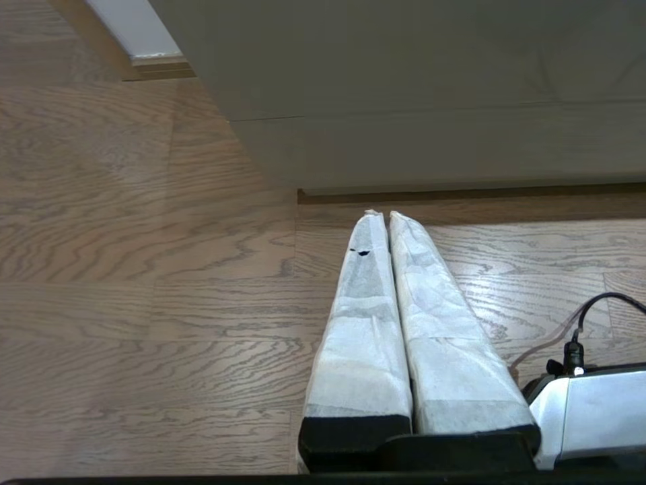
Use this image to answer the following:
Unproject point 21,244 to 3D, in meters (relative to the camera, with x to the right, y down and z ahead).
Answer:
(-0.697, 0.004, 1.051)

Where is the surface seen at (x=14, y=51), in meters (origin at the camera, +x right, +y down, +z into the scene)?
(-0.823, -0.510, 1.224)

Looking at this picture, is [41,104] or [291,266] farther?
[41,104]

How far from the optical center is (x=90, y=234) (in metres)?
1.03

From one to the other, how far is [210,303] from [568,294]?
0.74 metres

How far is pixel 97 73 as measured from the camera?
1164mm

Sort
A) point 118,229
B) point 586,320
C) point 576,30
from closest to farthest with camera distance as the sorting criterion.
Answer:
point 576,30
point 586,320
point 118,229

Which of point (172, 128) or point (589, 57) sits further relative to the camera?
point (172, 128)

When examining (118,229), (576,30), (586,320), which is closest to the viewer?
(576,30)

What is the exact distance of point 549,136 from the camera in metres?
0.67

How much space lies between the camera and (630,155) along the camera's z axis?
723mm

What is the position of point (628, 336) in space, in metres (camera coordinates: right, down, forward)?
(0.593, 0.182, 0.811)

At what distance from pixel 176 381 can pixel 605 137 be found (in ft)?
2.96

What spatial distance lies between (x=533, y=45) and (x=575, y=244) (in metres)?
0.54

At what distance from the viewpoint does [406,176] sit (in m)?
0.82

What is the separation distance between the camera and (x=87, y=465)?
2.912 feet

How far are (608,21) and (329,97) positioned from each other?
32.2 cm

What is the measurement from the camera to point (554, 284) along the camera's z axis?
86.0cm

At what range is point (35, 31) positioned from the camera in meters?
1.24

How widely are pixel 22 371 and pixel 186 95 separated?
0.72 metres

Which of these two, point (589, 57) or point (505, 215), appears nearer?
point (589, 57)

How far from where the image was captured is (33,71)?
1.19 meters

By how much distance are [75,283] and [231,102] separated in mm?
654
